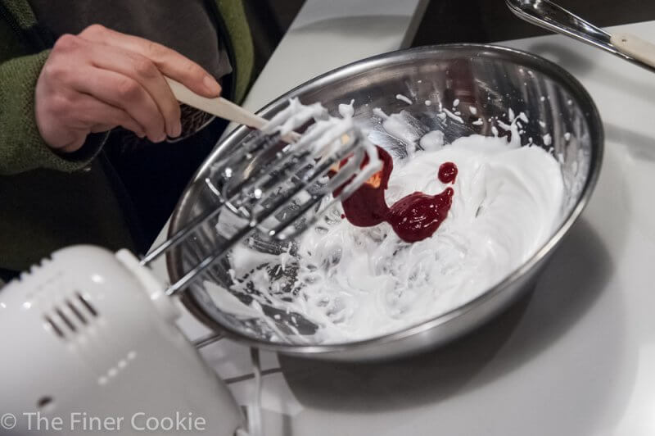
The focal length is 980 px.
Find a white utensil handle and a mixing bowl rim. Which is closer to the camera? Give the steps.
White utensil handle: at (215, 106), depth ≈ 59.8 cm
Mixing bowl rim: at (461, 309), depth ≈ 51.3 cm
Depths: 51.3 < 59.8
Answer: mixing bowl rim
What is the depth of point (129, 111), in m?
0.62
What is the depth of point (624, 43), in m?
0.62
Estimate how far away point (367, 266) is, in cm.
63.6
